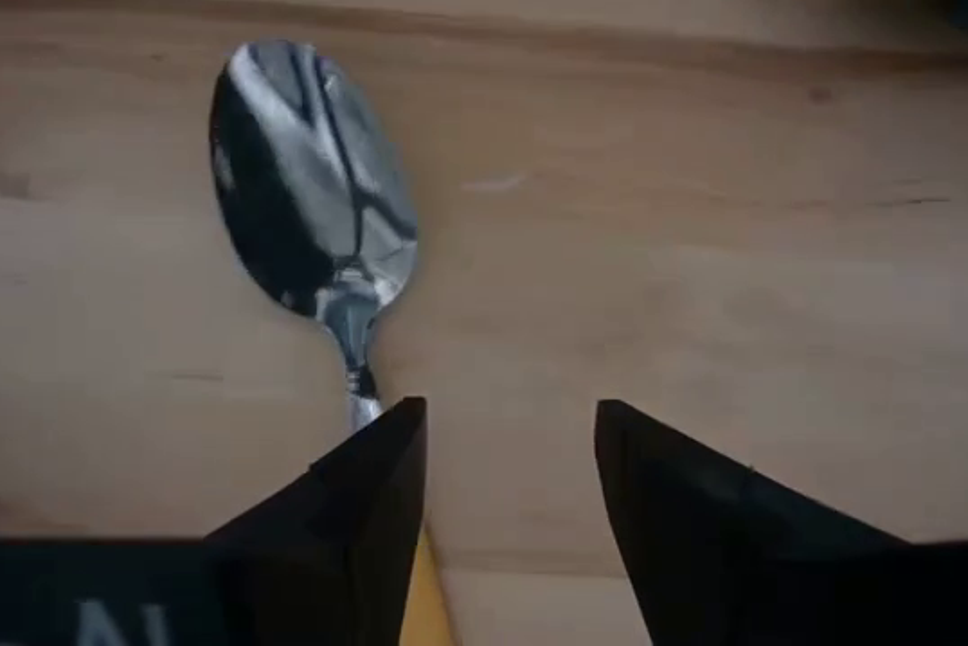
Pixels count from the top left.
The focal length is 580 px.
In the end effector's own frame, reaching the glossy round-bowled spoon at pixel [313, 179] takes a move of 42 mm to the left, 43 mm up and 29 mm forward.
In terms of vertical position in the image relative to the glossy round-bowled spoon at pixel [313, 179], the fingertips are further down.
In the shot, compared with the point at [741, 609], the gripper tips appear higher.
